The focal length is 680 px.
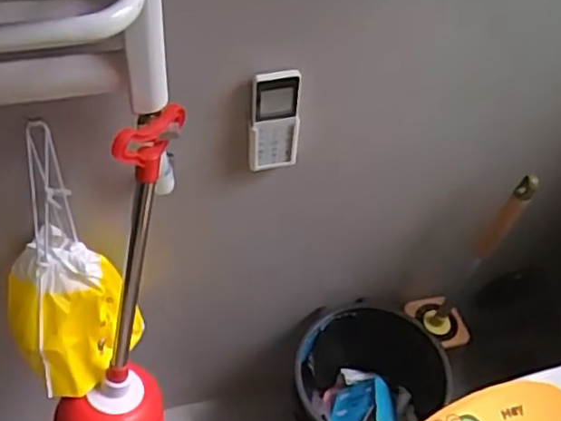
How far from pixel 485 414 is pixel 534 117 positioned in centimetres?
44.1

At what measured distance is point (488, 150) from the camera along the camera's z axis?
105.9 cm

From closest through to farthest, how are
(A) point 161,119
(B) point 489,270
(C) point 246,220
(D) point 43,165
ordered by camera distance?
(A) point 161,119 → (D) point 43,165 → (C) point 246,220 → (B) point 489,270

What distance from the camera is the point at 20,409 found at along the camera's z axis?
1.214 m

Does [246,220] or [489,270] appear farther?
[489,270]

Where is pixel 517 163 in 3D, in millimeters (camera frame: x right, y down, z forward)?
(373, -74, 1085)

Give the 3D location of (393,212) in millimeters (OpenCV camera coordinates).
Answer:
(183, 4, 1107)

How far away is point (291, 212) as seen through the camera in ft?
3.546

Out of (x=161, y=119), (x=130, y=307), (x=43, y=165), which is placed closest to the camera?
(x=161, y=119)

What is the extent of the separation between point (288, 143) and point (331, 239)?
13.15 inches

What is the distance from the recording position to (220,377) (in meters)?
1.359

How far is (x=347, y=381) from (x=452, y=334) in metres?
0.219

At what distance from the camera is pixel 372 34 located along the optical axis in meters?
0.861

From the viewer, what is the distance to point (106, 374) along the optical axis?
2.901 ft

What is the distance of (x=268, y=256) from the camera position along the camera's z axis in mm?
1130

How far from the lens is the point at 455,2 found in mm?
854

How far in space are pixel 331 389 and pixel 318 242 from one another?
0.330m

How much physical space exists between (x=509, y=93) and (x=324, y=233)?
13.95 inches

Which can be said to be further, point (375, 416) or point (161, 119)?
point (375, 416)

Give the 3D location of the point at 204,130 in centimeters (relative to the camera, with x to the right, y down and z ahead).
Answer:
(-9.5, -10.0, 83.7)

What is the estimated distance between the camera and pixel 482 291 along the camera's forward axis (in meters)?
1.300

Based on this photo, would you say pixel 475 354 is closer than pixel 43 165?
No

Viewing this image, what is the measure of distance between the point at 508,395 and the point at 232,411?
58.3cm
